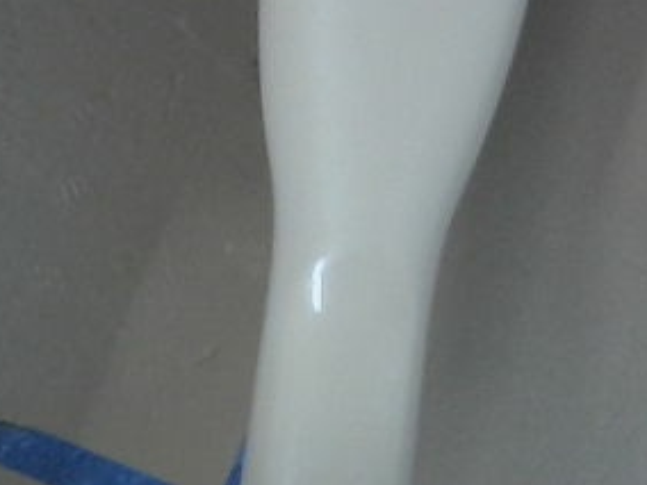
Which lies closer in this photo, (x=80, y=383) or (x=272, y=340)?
(x=272, y=340)

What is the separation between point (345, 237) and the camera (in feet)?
0.483

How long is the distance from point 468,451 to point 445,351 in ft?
0.069

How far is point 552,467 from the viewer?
21.3cm

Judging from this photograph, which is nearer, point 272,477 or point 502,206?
point 272,477

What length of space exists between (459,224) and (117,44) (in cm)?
7.3

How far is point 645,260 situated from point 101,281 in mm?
104

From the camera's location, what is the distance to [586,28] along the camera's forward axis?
0.651ft

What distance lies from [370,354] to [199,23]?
7.7 cm

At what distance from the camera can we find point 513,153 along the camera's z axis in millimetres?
202

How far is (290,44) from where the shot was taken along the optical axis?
14.6 centimetres

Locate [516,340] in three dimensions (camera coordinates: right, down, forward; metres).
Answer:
(0.037, 0.019, 0.208)

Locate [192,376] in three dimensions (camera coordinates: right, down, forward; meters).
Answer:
(-0.026, 0.026, 0.205)

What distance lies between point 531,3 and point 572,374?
0.236 ft

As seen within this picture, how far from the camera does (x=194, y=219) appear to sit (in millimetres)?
200

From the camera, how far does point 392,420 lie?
0.154 m

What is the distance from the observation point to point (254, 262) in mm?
202

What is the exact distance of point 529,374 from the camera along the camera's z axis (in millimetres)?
209

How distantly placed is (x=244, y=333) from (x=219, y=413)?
0.017m

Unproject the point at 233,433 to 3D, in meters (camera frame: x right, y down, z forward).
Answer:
(-0.018, 0.038, 0.207)
